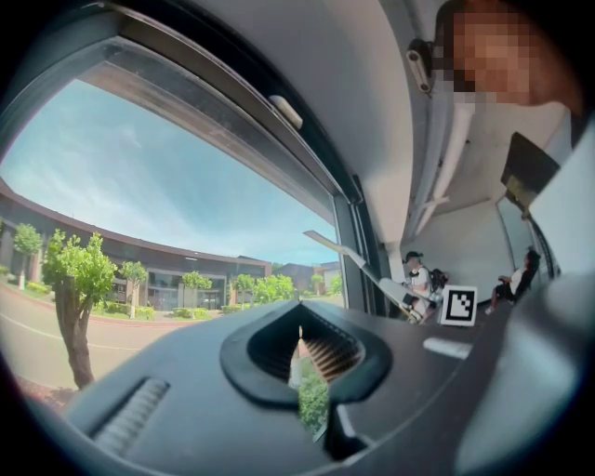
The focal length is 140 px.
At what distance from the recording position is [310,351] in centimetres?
9.1

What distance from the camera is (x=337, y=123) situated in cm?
34.2

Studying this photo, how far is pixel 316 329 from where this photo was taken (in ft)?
0.273

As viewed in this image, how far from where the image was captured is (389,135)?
363mm

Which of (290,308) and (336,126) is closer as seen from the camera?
(290,308)

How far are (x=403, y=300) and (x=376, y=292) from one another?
225 millimetres

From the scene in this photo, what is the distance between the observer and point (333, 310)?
0.086m

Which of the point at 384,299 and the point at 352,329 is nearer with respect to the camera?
the point at 352,329

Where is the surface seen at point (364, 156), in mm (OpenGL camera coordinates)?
(252, 295, -460)

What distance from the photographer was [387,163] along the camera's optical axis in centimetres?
48.1

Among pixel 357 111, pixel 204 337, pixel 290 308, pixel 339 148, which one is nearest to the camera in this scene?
pixel 204 337

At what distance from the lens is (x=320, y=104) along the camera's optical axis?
289mm

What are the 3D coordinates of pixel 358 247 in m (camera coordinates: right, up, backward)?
(0.206, -0.042, -0.455)

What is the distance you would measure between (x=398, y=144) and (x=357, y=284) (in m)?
0.514

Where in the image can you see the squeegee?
[358,264]

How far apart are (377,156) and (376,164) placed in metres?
0.041

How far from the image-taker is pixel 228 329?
2.44 inches

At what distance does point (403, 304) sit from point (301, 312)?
234 mm
